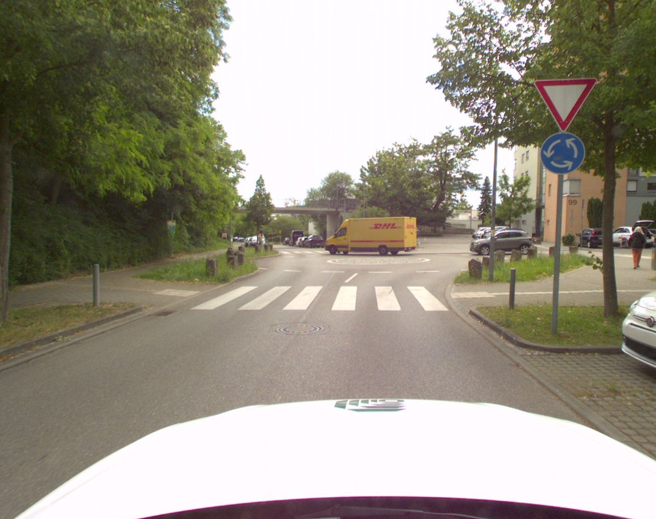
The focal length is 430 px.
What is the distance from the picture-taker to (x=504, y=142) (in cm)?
814

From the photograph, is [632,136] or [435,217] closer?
[632,136]

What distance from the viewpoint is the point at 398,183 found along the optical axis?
37.9 meters

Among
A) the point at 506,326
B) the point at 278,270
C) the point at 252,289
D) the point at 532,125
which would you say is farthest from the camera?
the point at 278,270

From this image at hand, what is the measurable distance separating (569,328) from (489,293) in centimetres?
459

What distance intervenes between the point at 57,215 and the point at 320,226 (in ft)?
201

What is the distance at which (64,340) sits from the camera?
21.4 ft

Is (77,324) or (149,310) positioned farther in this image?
(149,310)

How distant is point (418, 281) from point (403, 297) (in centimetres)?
345

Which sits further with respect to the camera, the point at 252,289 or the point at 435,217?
the point at 435,217

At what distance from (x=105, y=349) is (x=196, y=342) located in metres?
1.15

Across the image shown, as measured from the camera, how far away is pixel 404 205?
39.1 metres

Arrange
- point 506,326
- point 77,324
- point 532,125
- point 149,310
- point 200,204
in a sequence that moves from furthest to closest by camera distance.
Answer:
point 200,204, point 149,310, point 532,125, point 77,324, point 506,326

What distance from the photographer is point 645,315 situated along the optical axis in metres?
4.29

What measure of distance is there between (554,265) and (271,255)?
17.8m

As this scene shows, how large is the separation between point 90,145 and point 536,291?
34.6 feet

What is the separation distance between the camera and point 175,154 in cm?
1543

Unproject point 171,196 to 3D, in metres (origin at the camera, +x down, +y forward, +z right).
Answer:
(-2.72, 19.07, -6.68)

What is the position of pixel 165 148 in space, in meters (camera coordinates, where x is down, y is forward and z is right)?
(-3.76, 14.99, -5.48)

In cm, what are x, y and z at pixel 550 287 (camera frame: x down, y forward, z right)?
(76, 1137, 620)

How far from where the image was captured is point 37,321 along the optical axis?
7.03 meters

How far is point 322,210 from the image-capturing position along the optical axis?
200 ft

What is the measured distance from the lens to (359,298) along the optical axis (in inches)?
414
